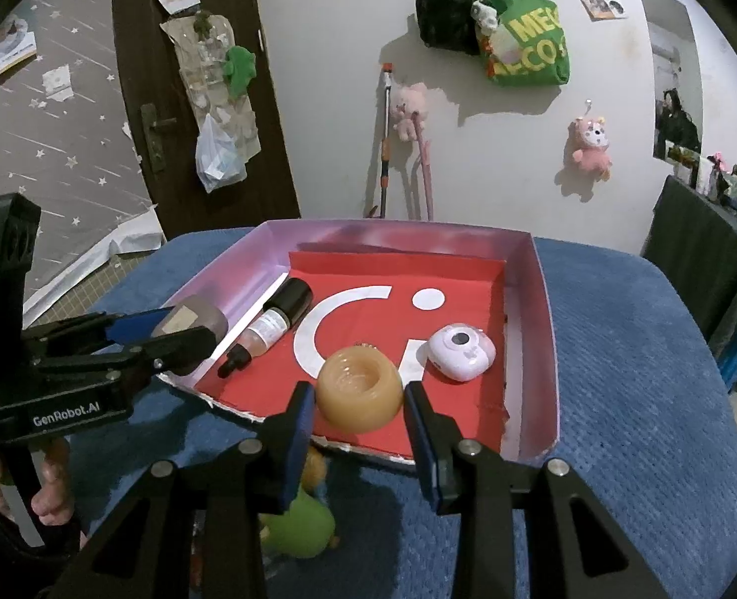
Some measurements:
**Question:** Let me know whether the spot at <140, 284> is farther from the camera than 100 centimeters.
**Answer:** No

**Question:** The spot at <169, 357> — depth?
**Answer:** The distance between the lens and the spot at <169, 357> is 12.5 centimeters.

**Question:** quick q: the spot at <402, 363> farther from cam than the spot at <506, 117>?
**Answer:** No

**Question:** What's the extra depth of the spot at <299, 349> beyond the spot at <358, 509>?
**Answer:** The difference in camera distance, the spot at <299, 349> minus the spot at <358, 509>, is 11.9 centimeters.

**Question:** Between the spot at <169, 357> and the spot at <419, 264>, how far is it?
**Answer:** The real-world distance between the spot at <419, 264> and the spot at <169, 357> is approximately 26.1 centimeters.

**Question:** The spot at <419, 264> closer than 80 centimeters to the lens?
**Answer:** Yes

